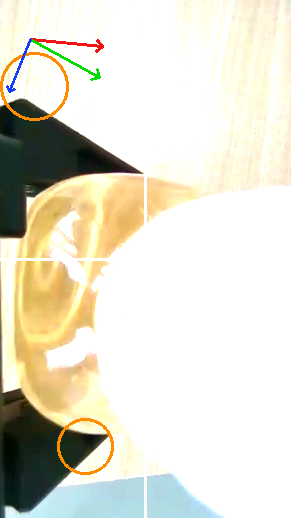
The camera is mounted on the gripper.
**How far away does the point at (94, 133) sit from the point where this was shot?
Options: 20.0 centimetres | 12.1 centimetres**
20.0 centimetres

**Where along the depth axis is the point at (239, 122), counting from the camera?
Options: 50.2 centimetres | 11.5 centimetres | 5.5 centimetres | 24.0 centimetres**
24.0 centimetres

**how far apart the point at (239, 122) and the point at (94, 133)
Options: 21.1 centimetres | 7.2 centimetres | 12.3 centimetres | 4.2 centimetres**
12.3 centimetres

